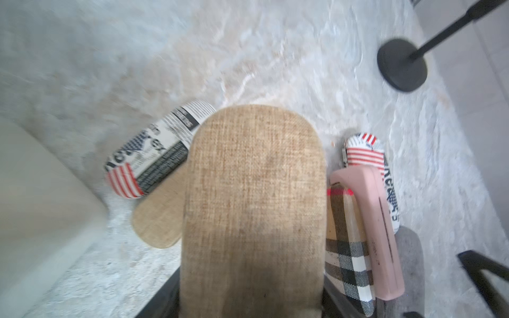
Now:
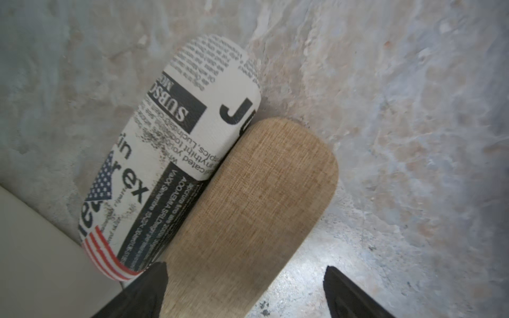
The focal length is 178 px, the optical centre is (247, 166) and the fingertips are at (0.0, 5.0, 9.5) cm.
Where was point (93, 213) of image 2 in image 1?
[126, 156]
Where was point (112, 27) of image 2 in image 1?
[153, 79]
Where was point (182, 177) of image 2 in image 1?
[183, 147]
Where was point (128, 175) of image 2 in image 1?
[155, 141]
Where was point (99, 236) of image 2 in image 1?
[127, 167]
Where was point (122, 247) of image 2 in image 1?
[142, 173]
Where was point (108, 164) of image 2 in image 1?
[142, 135]
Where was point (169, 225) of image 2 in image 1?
[169, 168]
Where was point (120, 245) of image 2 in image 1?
[141, 172]
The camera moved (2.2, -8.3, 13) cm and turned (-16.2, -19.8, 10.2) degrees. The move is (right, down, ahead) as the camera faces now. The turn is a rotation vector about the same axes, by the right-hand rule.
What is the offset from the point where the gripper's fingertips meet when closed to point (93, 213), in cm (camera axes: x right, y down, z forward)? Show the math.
Same point in image 1: (126, 156)
Lens distortion: small
Corrected for the turn = (126, 156) rotated by (16.2, 19.8, -10.2) degrees = (194, 123)
Disparity in x = 194 - 93 = 101 px
Pixels from centre = 194 - 247 = -53 px
Depth = (focal length × move right - pixels from centre × move ahead) / disparity = (178 × 2.2 - (-53) × 13) / 101 = (391.6 - (-689)) / 101 = 1080.6 / 101 = 10.7 cm
Right of the camera ≈ -9.3 cm
Down from the camera ≈ 2.6 cm
From the fingertips = (right, down, depth) - fingertips = (-9.3, 2.6, 10.7) - (0.0, 5.0, 9.5) = (-9.3, -2.4, 1.2) cm
Between the fingers? no
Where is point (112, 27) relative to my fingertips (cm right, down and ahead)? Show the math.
Same point in image 1: (153, 79)
Lens distortion: small
Corrected for the turn = (153, 79) rotated by (16.2, 19.8, -10.2) degrees = (194, 38)
Disparity in x = 194 - 112 = 82 px
Pixels from centre = 194 - 247 = -53 px
Depth = (focal length × move right - pixels from centre × move ahead) / disparity = (178 × 2.2 - (-53) × 13) / 82 = (391.6 - (-689)) / 82 = 1080.6 / 82 = 13.2 cm
Right of the camera ≈ -10.0 cm
Down from the camera ≈ -9.7 cm
From the fingertips = (right, down, depth) - fingertips = (-10.0, -9.7, 13.2) - (0.0, 5.0, 9.5) = (-10.0, -14.7, 3.7) cm
Between the fingers? no
